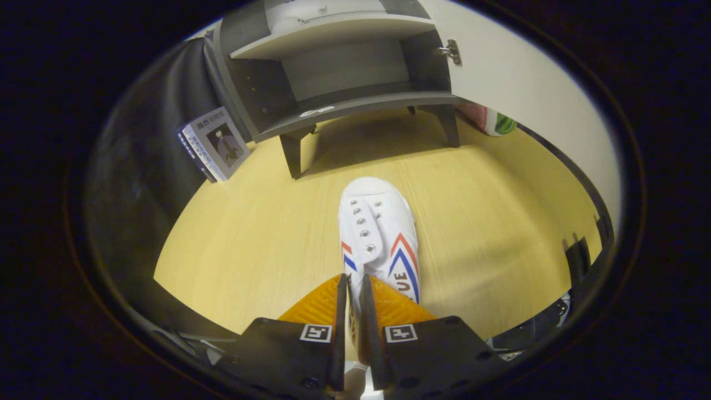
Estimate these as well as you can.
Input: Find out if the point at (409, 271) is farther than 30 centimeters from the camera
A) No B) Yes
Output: A
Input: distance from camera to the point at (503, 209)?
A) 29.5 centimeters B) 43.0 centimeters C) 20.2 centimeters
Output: C
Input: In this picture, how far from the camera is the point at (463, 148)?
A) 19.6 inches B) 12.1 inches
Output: B
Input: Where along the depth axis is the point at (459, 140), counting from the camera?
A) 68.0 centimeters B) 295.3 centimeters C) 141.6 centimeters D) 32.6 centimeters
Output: D
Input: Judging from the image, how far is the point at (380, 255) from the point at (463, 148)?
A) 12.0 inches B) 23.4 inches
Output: A
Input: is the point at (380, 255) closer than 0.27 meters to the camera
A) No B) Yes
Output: B
